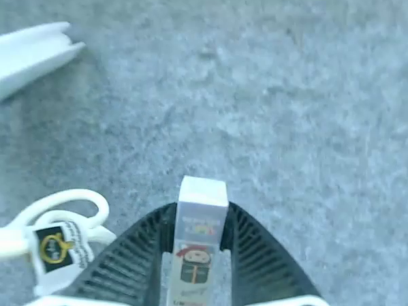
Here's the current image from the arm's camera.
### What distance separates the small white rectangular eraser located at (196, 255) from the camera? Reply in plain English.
That's 4.7 inches.

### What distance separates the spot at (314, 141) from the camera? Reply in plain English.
That's 7.4 inches.

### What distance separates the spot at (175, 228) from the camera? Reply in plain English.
That's 4.5 inches.

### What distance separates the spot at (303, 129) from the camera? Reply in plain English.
That's 7.5 inches.

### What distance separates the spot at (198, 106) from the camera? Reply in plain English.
That's 8.4 inches.

